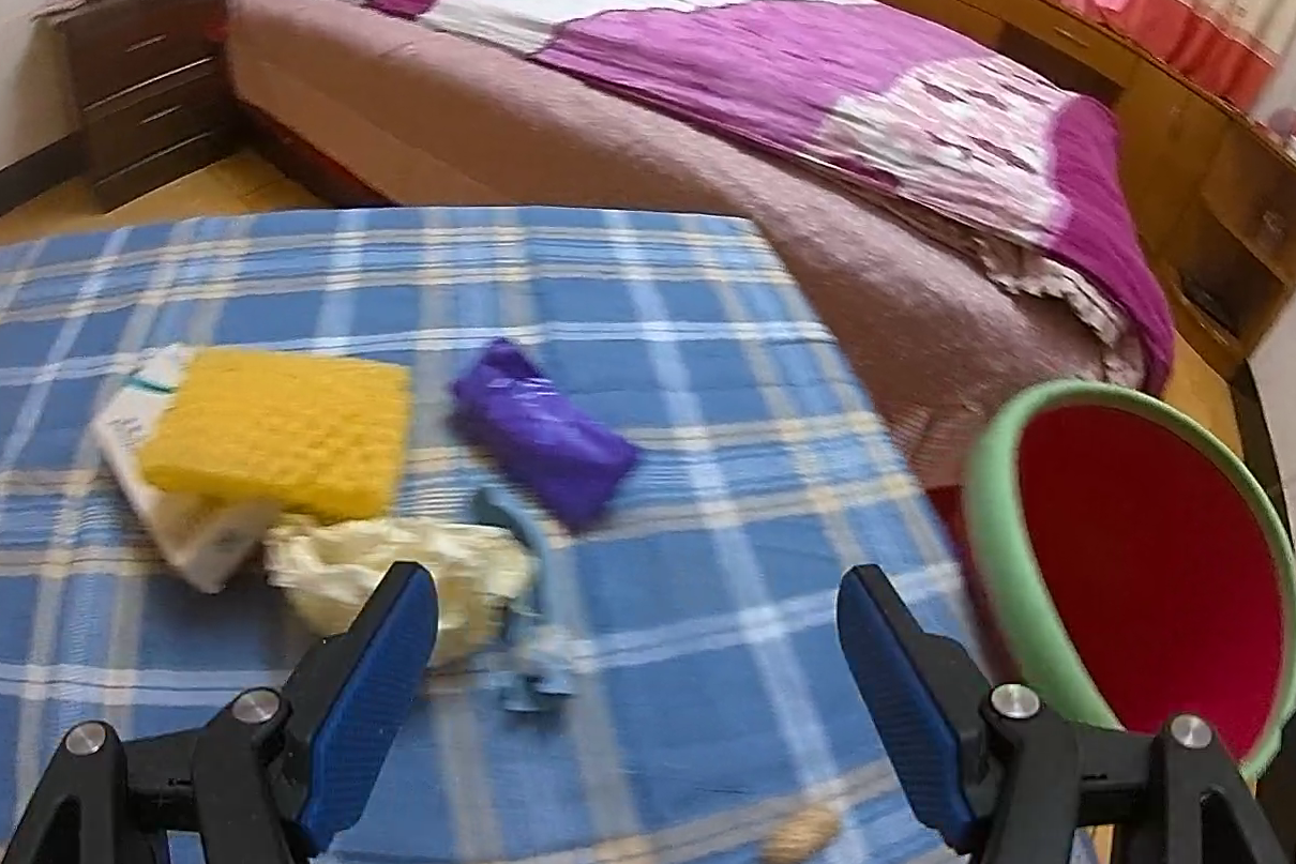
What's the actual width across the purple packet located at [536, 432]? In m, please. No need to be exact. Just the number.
0.03
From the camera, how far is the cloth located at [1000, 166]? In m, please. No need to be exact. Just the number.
0.69
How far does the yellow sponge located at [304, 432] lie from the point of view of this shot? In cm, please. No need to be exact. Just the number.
18
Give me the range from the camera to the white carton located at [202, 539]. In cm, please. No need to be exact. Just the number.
16
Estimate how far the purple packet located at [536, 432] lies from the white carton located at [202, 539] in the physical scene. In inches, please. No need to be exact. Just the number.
5
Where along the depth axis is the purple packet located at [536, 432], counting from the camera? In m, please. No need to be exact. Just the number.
0.23
